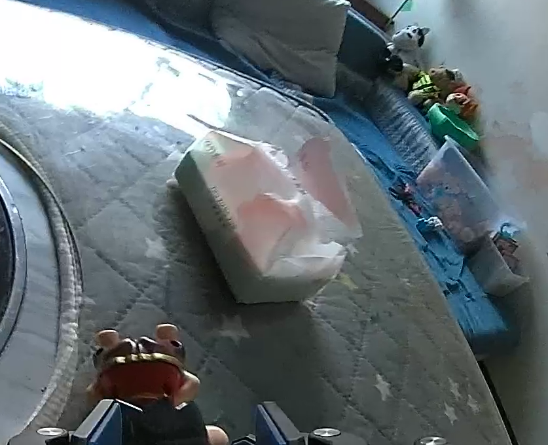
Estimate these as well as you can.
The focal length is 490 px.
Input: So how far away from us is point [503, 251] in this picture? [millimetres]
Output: It's roughly 1800 mm from the lens.
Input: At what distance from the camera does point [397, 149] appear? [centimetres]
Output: The camera is 216.7 cm from point [397, 149].
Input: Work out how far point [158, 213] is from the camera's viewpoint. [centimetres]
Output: It's about 33.7 cm away.
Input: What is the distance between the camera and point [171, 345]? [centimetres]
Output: Somewhere near 20.9 cm.
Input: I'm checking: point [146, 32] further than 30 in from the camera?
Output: Yes
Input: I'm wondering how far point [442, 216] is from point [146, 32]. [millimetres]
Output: approx 1259 mm
